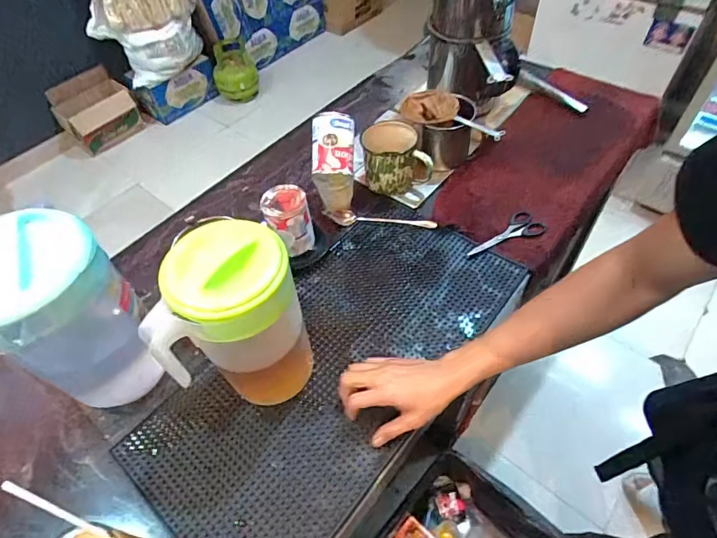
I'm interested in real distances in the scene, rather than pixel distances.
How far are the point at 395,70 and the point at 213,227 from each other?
812 mm

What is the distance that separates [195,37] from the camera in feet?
7.567

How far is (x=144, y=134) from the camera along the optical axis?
99.66 inches

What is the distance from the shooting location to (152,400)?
0.623 meters

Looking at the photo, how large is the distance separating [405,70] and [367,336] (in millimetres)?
764

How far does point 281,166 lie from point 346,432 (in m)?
0.559

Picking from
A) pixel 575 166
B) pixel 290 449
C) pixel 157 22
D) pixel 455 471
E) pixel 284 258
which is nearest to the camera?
pixel 284 258

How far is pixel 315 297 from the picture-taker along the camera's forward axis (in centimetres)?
71.1

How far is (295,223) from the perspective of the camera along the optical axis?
27.57 inches

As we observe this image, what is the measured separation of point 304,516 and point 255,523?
6.0cm

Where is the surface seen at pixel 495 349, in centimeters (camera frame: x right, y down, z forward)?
(16.3, 9.5, 51.3)

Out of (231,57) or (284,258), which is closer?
(284,258)

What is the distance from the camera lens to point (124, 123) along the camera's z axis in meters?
2.425

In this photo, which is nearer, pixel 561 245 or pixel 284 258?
pixel 284 258

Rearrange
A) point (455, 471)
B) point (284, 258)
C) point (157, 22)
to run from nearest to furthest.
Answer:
point (284, 258) < point (455, 471) < point (157, 22)

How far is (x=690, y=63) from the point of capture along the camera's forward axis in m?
1.612

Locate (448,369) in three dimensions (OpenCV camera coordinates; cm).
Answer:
(11.0, 12.3, 53.2)

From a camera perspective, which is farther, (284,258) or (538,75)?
(538,75)

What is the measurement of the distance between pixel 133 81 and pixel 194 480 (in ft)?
7.821

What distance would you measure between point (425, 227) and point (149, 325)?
1.635 feet

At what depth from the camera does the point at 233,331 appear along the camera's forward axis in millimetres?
447

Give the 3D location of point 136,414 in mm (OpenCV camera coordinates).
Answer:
(-313, 205, 615)

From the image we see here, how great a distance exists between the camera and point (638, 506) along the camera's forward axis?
129.7cm
